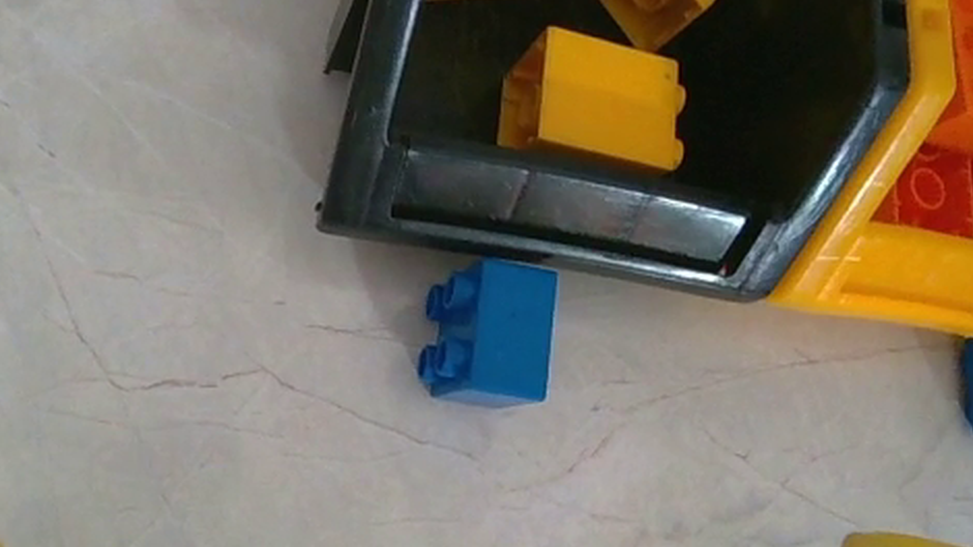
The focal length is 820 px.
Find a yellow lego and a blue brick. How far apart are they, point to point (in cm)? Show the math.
Yellow lego: pixel (584, 94), depth ≈ 20.7 cm
Blue brick: pixel (493, 309), depth ≈ 19.1 cm
Offset across the image ≈ 5.9 cm
Depth offset = 20.7 - 19.1 = 1.6 cm
Straight-line distance = sqrt(offset across the image^2 + depth offset^2) = sqrt(5.9^2 + 1.6^2) = 6.1 cm
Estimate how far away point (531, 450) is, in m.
0.218
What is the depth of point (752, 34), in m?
0.221
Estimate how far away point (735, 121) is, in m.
0.222
